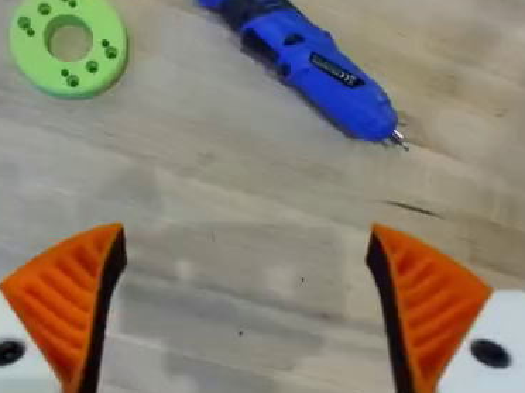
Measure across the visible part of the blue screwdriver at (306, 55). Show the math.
True size ≈ 5.5 cm
Opposite edges: (284, 82), (327, 33)
Size in pixels = √((327 − 284)² + (82 − 33)²) = 65 px
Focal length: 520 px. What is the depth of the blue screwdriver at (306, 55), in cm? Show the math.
Distance = focal length × true size / size in pixels = 520 × 5.5 / 65 = 44.0 cm
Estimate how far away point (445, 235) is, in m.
0.508
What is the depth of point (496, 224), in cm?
52.1
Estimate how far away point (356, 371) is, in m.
0.483
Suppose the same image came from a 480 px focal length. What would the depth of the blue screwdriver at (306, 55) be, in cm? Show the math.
Distance = focal length × true size / size in pixels = 480 × 5.5 / 65 = 40.6 cm
